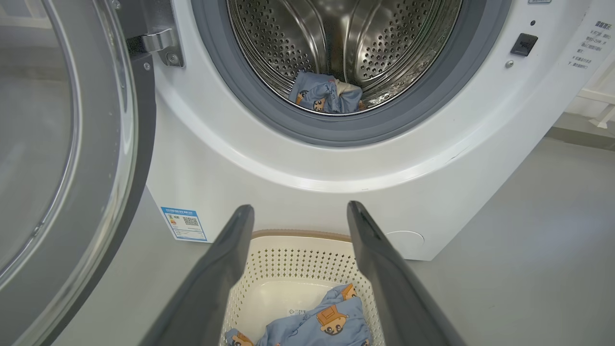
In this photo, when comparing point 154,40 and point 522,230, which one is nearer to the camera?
point 154,40

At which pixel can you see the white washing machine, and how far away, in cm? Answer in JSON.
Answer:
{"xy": [298, 164], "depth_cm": 36.0}

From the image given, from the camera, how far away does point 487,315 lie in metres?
0.451

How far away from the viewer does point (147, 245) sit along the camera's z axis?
0.493 metres

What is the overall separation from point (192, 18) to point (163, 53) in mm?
51

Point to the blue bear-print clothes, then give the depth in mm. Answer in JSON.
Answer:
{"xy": [326, 93], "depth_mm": 453}

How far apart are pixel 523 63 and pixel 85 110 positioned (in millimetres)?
418

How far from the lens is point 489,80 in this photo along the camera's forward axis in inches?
10.42

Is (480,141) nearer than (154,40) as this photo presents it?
No

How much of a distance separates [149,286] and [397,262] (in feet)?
1.703

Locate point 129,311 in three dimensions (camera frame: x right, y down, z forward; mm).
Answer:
(-305, 251, 400)

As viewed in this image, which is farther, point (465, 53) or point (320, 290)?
point (320, 290)

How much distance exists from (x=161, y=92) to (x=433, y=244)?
0.530 metres

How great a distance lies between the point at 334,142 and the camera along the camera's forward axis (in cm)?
33.5

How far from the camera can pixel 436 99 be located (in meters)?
0.286

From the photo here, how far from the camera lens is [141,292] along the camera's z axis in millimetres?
425

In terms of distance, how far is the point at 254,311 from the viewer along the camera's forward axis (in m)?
0.423

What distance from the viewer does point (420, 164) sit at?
0.343m

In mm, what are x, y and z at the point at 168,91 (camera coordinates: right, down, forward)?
(-163, -92, 280)

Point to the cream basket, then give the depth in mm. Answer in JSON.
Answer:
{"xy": [298, 250], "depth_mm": 434}
